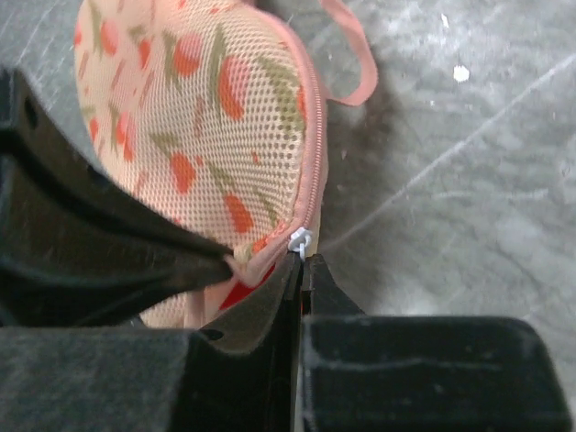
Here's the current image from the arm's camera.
Q: What's the depth to the surface at (299, 252)? A rough figure will do. Tell me briefly.
A: Maybe 14 centimetres.
Q: what depth is the surface at (204, 166) at
A rough figure will do. Tell me briefly.
A: Roughly 20 centimetres.
Q: quick q: the surface at (120, 191) under 6.2 centimetres from the cam?
A: Nope
Q: Checking: how far is the surface at (398, 116) from my camera right now? A rough figure will do. Tell me briefly.
A: About 19 centimetres.
Q: How far away from the viewer does the surface at (349, 151) sit? A rough figure will do. Tell me briefly.
A: The depth is 21 centimetres.
Q: From this vantage point, how far off is the surface at (348, 249)? A rough figure will do. Tell me briefly.
A: That's 20 centimetres.
